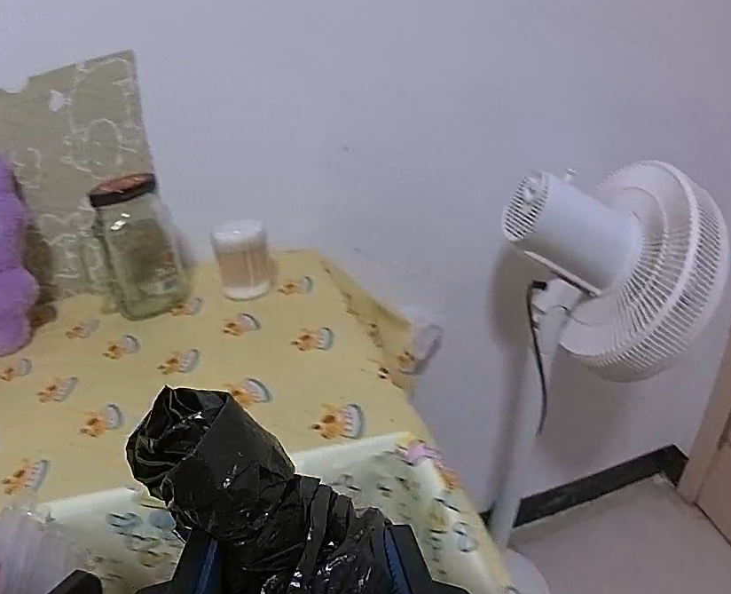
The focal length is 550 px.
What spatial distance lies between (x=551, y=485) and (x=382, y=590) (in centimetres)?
111.9

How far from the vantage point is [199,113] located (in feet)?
1.918

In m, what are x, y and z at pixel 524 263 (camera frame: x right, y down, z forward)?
(0.240, -0.057, 0.805)

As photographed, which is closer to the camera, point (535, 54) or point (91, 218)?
point (91, 218)

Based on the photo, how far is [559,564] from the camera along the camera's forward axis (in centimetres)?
102.8

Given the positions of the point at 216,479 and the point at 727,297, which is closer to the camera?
the point at 216,479

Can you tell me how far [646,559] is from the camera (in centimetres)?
100.9

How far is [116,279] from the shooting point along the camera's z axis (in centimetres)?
51.8

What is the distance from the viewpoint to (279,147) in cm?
63.1

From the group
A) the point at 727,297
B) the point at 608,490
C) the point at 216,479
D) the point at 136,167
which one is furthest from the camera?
the point at 608,490

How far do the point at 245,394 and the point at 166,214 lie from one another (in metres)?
0.224

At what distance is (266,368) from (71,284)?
1.111 feet

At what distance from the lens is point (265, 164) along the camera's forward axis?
0.634 metres

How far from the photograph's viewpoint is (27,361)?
473 millimetres

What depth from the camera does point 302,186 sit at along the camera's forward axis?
0.658 meters

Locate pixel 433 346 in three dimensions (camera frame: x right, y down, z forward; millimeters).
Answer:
(101, 72, 810)

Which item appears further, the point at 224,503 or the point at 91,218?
the point at 91,218

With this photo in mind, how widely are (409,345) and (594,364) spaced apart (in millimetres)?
252

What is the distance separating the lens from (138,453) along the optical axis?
0.112 m

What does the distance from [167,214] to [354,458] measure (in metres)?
0.402

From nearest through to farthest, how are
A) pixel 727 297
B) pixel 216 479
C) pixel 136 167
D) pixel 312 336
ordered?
pixel 216 479
pixel 312 336
pixel 136 167
pixel 727 297

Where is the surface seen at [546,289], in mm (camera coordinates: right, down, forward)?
(220, -16, 643)

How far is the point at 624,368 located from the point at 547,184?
0.227 m
